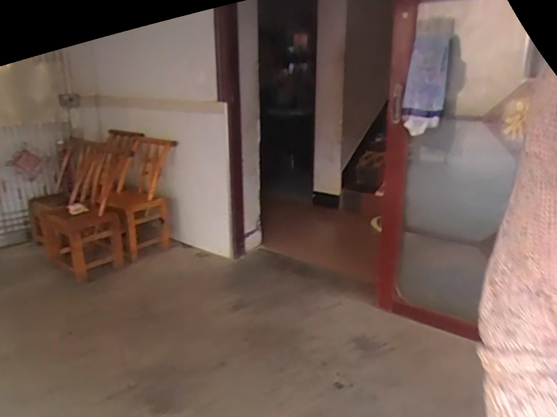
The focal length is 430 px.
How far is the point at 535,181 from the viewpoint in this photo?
266mm

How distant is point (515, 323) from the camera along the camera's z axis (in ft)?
1.02

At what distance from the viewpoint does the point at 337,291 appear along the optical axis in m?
2.30

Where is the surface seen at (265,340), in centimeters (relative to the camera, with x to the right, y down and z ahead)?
(-5.6, 58.0, 188.7)

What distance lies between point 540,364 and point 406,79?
1568 millimetres

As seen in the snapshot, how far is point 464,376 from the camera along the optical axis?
1.59 meters

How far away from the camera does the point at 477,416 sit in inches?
56.04

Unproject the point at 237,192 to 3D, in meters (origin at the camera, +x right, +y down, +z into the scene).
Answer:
(-0.242, -0.096, 2.554)

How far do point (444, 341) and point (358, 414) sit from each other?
568mm

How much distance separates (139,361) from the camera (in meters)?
1.72

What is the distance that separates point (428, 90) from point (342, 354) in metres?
1.10

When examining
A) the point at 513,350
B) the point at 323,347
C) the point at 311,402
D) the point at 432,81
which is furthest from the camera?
the point at 323,347

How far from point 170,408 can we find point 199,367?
0.764ft

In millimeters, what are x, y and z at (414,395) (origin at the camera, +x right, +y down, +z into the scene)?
(485, 668, 1537)

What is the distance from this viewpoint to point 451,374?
161.1 centimetres

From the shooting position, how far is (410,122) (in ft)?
5.64

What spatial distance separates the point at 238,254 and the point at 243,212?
261mm

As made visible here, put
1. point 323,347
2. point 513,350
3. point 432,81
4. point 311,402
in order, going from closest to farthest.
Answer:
point 513,350, point 311,402, point 432,81, point 323,347

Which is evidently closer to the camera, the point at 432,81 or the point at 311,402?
the point at 311,402

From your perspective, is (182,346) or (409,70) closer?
(409,70)

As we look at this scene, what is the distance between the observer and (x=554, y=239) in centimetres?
26.5

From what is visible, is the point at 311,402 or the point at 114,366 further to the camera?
the point at 114,366

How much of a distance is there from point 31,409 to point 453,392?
1450 millimetres
